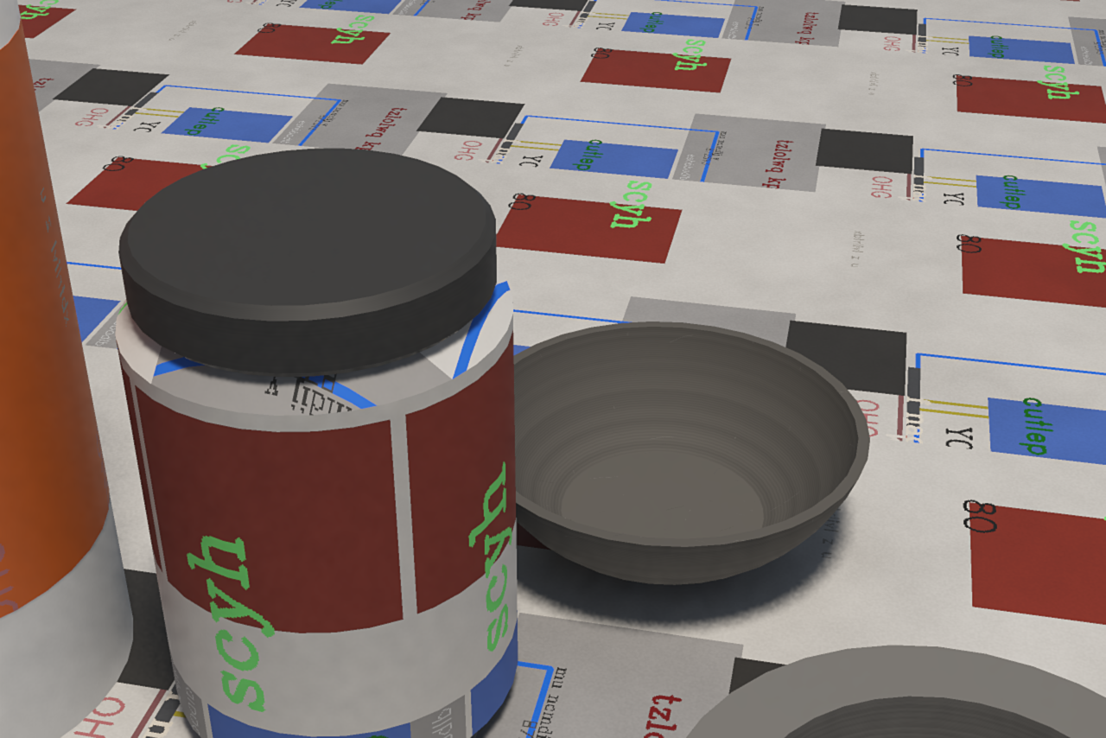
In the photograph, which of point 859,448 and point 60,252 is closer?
point 60,252

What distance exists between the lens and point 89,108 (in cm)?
66.7

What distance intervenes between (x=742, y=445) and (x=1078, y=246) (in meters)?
0.197

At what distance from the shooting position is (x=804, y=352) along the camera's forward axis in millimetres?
492

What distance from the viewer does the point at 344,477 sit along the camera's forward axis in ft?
0.939

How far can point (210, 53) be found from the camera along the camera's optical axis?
2.383 feet

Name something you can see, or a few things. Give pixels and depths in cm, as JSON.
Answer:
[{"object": "jar", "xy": [326, 443], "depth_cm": 28.2}]

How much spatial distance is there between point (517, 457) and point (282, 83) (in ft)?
1.106

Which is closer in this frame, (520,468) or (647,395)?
(520,468)

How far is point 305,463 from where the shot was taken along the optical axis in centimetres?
28.3

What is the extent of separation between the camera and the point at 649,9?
30.80 inches

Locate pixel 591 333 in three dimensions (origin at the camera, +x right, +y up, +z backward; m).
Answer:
(0.011, 0.010, -0.438)

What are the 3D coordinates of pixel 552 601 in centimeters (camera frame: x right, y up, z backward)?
(0.0, -5.9, -38.8)

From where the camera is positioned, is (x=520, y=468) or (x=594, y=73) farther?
(x=594, y=73)

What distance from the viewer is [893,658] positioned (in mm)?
300

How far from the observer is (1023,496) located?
0.426 meters

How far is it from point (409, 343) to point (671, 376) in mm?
172

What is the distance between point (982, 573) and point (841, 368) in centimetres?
10.4
